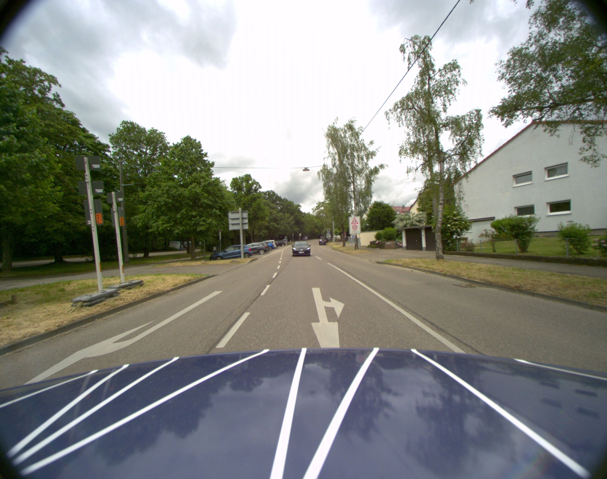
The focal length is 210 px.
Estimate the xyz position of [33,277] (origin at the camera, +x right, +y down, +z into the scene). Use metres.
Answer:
(-16.16, 2.15, 12.69)

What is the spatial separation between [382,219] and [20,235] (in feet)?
195

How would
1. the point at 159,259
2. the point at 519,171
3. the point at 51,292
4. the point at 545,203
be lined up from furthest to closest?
the point at 159,259 > the point at 519,171 > the point at 545,203 > the point at 51,292

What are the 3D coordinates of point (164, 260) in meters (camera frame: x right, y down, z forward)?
(-14.99, 1.99, 22.85)

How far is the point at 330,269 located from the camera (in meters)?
11.7

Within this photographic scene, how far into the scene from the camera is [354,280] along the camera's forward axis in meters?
8.65

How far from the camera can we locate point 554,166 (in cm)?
1637

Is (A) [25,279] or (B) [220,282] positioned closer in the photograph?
(B) [220,282]

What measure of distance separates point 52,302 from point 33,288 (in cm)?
437

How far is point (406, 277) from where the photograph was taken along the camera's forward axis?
8813mm

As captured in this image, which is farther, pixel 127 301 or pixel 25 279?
pixel 25 279

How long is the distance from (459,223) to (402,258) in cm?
433

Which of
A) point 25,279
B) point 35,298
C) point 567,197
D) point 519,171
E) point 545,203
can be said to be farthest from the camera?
point 519,171

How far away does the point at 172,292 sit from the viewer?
7291mm

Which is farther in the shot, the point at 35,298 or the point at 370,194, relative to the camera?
the point at 370,194

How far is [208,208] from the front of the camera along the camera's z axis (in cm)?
2083

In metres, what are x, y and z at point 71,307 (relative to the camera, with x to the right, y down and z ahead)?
(-6.25, 1.75, 5.70)

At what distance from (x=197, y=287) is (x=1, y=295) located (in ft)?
21.8

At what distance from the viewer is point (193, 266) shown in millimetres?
15794

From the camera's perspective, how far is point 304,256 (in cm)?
2044

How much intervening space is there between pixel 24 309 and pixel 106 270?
1229 cm

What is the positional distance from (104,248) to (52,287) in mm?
14833

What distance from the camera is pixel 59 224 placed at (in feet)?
42.4
